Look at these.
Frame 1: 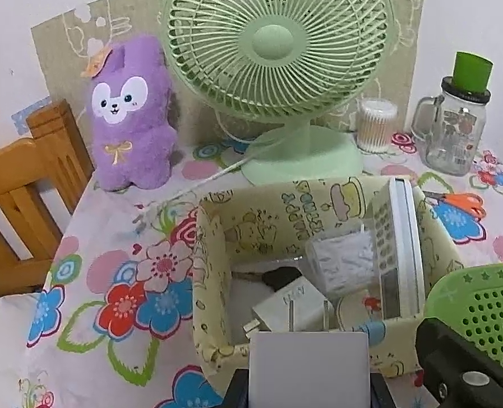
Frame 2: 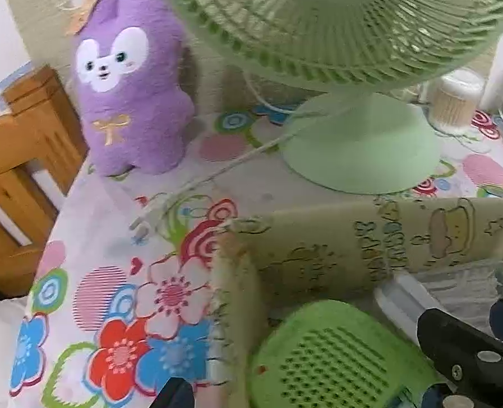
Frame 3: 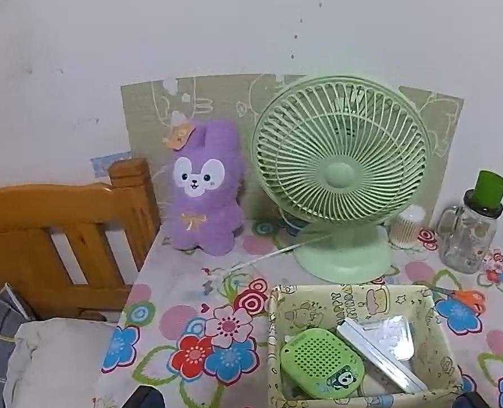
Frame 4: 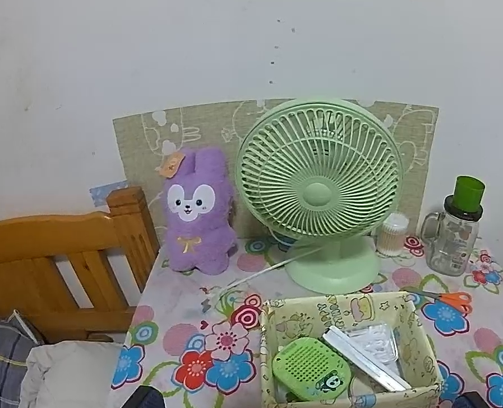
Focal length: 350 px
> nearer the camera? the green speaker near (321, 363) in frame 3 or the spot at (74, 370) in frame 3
The green speaker near (321, 363) in frame 3
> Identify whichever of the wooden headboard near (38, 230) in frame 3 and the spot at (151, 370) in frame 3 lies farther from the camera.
The wooden headboard near (38, 230) in frame 3
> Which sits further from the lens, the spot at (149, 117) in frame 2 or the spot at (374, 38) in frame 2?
The spot at (149, 117) in frame 2
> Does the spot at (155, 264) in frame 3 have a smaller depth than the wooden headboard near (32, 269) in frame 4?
Yes
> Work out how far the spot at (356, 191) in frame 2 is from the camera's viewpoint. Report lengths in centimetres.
30.9 cm
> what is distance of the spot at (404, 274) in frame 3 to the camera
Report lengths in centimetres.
53.3 cm
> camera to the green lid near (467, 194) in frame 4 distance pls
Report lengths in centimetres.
48.6 cm
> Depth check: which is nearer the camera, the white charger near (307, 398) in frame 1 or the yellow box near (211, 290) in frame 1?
The white charger
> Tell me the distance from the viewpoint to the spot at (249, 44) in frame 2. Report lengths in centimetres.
20.5 cm
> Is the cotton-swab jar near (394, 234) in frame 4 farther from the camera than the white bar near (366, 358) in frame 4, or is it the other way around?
The cotton-swab jar
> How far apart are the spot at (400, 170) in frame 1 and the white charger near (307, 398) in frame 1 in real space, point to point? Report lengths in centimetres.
44.9 cm
